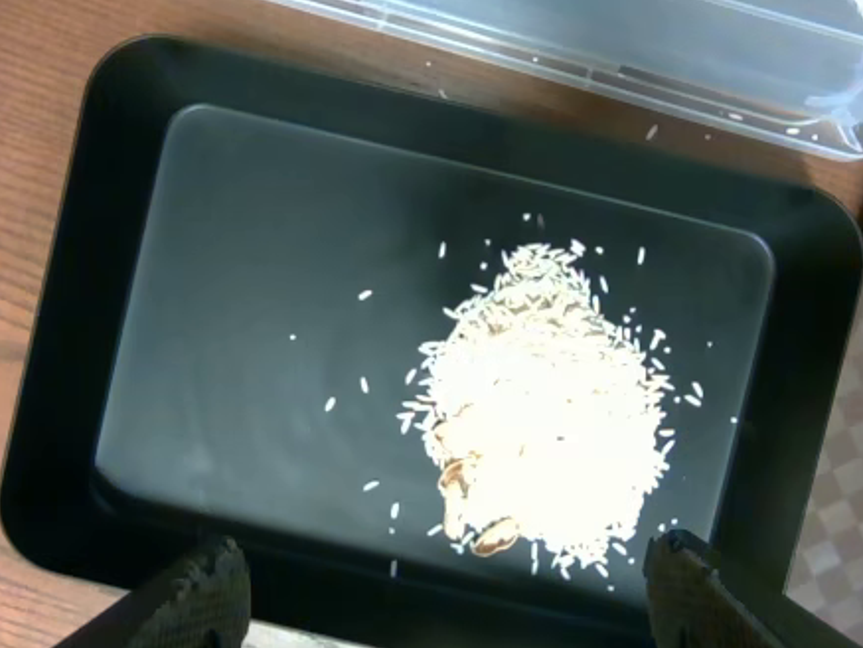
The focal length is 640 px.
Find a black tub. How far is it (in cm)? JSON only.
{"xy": [275, 182], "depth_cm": 25.2}
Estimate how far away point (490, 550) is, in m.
0.26
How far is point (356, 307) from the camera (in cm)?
25.3
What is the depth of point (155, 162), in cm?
25.0
